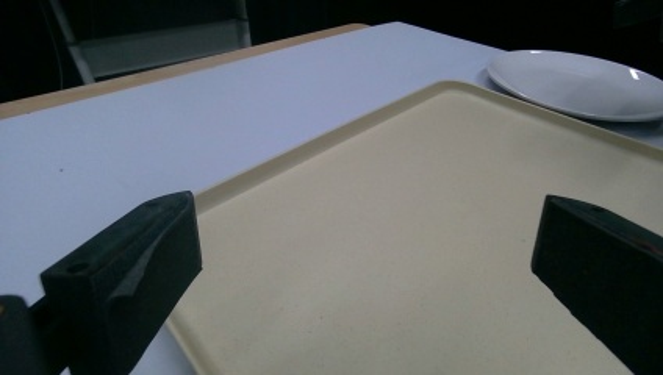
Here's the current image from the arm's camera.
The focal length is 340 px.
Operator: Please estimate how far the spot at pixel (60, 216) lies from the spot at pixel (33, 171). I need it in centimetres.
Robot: 7.1 cm
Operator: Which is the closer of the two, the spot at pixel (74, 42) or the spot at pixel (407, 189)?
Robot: The spot at pixel (407, 189)
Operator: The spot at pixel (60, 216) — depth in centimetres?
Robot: 22.7 cm
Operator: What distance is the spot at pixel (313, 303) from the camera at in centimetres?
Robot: 18.4 cm
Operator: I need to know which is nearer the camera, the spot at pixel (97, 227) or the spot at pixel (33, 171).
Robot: The spot at pixel (97, 227)
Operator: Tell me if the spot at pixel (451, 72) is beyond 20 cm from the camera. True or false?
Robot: True
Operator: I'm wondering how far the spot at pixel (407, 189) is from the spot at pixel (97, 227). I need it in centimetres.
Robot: 21.7 cm
